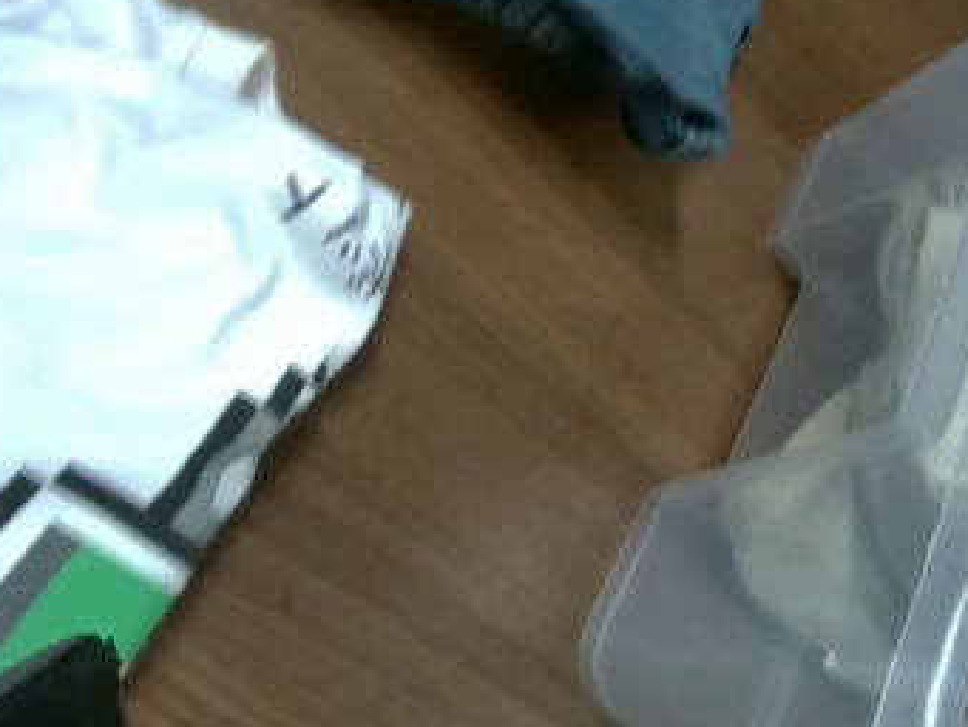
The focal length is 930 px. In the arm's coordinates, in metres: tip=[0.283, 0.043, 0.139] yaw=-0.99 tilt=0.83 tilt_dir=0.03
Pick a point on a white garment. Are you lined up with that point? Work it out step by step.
White garment: at (18, 239)
Spot straight below the gripper: (250, 613)
Offset right in the image: about -0.059 m
Offset up in the image: about 0.076 m
Image right, in the arm's axes = (cos(yaw), sin(yaw)) = (cos(-0.99), sin(-0.99)) = (0.549, -0.836)
Image up, in the arm's axes = (-sin(yaw), cos(yaw)) = (0.836, 0.549)
Move = offset right * image right + offset up * image up = -0.059 * (0.549, -0.836) + 0.076 * (0.836, 0.549) = (0.031, 0.091) m
New position = tip + move = (0.283, 0.043) + (0.031, 0.091) = (0.314, 0.134) m
Distance to move = sqrt(0.031^2 + 0.091^2) = 0.096 m
Lined up (within 0.02 m)? 0.096 >= 0.02, so no
